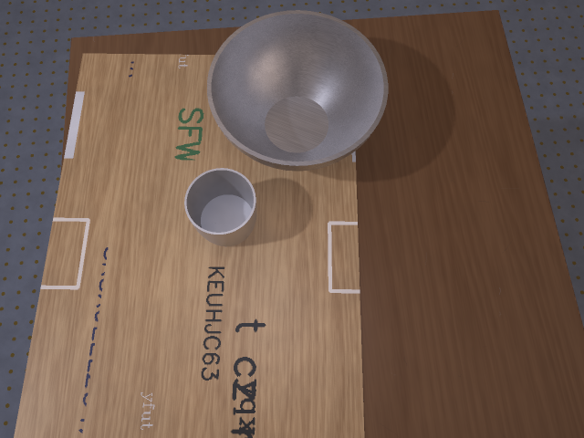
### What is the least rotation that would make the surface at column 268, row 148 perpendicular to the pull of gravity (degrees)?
46

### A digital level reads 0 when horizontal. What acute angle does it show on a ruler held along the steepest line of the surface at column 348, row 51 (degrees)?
66

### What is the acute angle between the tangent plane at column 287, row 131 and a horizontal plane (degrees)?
0

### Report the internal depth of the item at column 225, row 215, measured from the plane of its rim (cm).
5.4

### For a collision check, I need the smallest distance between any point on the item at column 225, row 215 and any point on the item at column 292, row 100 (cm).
1.8

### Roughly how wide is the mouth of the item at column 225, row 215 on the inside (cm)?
6.4

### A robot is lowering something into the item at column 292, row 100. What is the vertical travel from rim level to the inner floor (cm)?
7.8

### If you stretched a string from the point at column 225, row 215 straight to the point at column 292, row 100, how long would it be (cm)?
15.5

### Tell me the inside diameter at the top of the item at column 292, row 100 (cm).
16.8

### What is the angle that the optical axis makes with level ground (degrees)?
71

